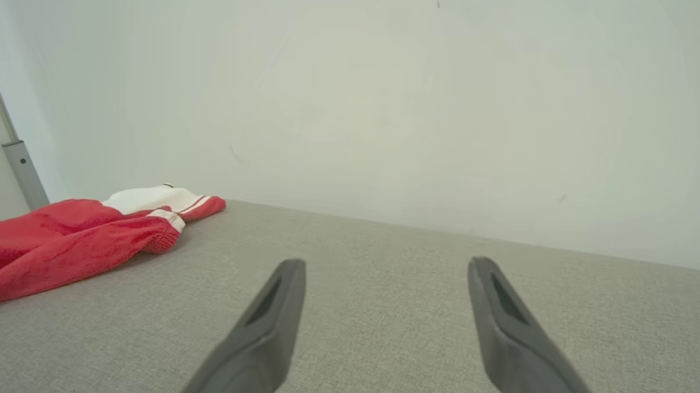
Query: the jersey at <17, 253> further than 53 centimeters from cam
Answer yes or no.
Result: No.
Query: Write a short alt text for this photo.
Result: Open gripper near a red and white garment on a grey surface
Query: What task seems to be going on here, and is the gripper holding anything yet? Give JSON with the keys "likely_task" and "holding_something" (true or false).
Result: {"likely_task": "handling or folding a garment", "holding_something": false}
Query: What's the 3D distance the spot at pixel <248, 220> to the jersey at <17, 253>? A rough figure will do.
Result: Roughly 21 centimeters.
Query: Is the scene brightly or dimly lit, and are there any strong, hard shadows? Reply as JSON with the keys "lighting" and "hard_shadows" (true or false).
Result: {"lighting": "bright", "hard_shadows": false}
